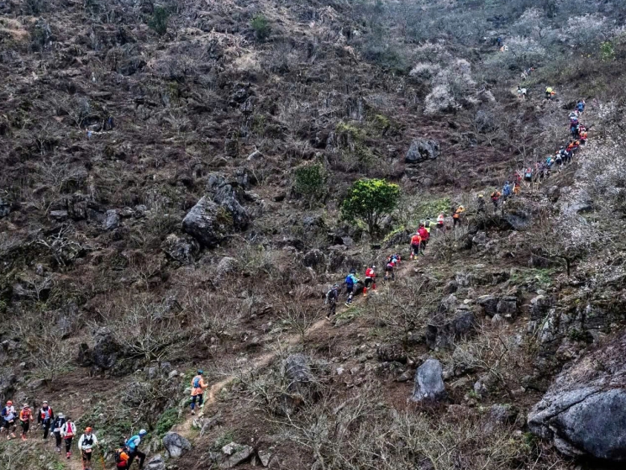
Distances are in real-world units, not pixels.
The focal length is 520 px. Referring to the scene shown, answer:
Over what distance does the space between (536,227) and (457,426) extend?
1121cm

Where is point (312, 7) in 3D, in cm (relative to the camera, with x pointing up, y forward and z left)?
(2337, 5221, -2)

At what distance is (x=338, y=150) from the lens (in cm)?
3439

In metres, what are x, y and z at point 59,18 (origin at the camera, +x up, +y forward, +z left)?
(16.84, 41.22, 19.45)

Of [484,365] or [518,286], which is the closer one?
[484,365]

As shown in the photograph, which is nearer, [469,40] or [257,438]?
[257,438]

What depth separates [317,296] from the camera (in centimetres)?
2135

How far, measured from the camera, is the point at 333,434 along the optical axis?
1256cm

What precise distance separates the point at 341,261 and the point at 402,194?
31.1ft

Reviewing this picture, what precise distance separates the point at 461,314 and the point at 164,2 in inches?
1686

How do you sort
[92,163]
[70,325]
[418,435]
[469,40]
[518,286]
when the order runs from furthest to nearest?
[469,40] → [92,163] → [70,325] → [518,286] → [418,435]

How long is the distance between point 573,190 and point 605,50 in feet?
93.1

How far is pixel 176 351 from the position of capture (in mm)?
19169

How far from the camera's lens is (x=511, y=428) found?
11179mm

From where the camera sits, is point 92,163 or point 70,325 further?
point 92,163

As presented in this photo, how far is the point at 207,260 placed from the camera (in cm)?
2477

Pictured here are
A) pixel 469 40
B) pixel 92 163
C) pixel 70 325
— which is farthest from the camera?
pixel 469 40

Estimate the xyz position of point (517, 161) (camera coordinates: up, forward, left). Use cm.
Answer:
(474, 3187, -1307)

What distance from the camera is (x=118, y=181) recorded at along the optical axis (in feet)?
98.2

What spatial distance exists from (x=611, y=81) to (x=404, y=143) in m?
15.4

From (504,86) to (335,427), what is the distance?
128ft

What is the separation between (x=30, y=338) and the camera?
20.6m

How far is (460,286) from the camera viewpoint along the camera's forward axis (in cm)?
1755
